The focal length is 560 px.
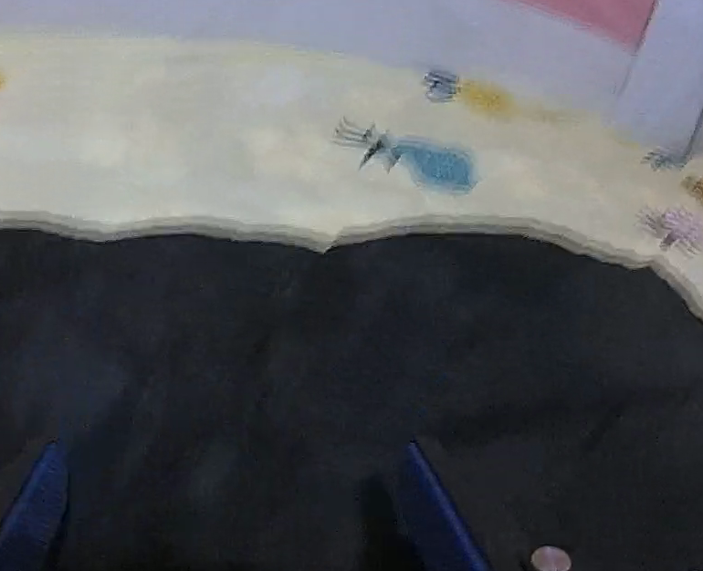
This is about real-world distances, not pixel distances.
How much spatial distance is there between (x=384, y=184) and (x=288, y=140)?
0.104 m

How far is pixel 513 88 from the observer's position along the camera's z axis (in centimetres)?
88.1

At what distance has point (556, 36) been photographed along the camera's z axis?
0.845 m

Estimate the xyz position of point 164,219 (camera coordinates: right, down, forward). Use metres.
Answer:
(-0.130, -0.047, 0.378)

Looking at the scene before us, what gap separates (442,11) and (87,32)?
49.4 centimetres

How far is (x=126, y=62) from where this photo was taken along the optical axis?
569mm

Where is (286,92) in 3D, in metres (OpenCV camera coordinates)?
(-0.069, -0.221, 0.618)

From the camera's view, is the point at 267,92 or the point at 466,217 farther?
the point at 267,92

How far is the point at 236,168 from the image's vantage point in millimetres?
464

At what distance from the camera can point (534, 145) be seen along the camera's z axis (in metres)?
0.757

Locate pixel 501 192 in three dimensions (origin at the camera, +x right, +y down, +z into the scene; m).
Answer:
(0.166, -0.099, 0.593)

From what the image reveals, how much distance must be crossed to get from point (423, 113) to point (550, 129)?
0.272 metres

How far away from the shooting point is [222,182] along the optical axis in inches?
17.34

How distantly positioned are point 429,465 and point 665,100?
3.904 ft

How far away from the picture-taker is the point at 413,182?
1.782 ft

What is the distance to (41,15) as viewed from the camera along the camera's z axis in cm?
55.2

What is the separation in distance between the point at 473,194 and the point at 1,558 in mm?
549

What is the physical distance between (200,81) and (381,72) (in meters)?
0.276

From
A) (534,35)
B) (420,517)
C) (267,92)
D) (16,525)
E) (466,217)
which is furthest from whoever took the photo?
(534,35)

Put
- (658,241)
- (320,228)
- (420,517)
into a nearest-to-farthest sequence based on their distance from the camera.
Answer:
(420,517) < (320,228) < (658,241)

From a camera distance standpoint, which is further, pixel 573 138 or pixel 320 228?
pixel 573 138

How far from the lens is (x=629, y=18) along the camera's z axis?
0.868 meters

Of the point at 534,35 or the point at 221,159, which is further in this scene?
the point at 534,35
